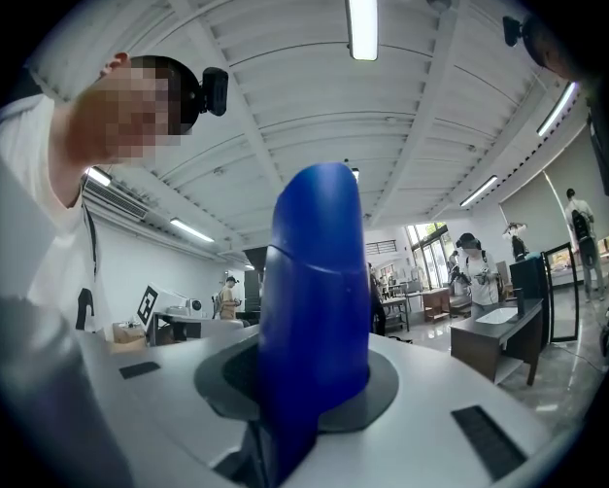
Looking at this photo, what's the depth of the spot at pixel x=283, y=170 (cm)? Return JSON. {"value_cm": 205.2}
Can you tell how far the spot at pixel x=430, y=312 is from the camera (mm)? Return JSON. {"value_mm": 2826}
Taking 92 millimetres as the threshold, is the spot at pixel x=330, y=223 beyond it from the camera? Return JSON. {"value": false}
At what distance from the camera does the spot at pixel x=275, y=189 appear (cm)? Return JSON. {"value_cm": 222.5}
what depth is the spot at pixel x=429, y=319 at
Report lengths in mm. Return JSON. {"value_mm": 2795}
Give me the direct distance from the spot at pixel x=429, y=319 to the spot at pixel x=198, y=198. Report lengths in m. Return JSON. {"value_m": 5.810}
